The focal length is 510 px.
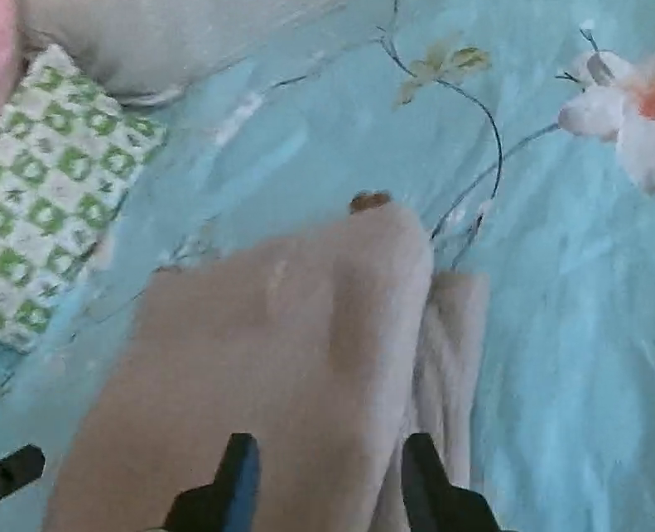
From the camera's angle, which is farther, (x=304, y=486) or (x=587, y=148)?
(x=587, y=148)

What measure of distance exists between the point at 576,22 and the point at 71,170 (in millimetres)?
524

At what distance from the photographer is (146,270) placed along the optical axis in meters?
0.438

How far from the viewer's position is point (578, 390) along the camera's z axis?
165 millimetres

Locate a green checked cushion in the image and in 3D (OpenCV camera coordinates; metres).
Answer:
[25,200], at (-0.343, -0.082, 0.506)

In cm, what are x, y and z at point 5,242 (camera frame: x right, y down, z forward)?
(-36.0, -3.4, 48.9)

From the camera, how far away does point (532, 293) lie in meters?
0.199

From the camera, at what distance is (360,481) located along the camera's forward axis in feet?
0.469

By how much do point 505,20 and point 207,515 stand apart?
33.5 cm

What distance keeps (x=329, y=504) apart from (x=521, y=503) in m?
0.068

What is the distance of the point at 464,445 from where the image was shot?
166 millimetres

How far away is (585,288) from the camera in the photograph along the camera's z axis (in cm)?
18.7

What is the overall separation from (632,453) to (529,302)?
0.077m

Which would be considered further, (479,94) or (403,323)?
(479,94)

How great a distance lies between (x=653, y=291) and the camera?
0.168 m

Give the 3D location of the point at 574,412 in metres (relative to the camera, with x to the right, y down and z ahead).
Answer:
(0.089, 0.051, 0.161)

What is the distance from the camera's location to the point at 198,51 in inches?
21.46

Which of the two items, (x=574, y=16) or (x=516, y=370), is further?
(x=574, y=16)
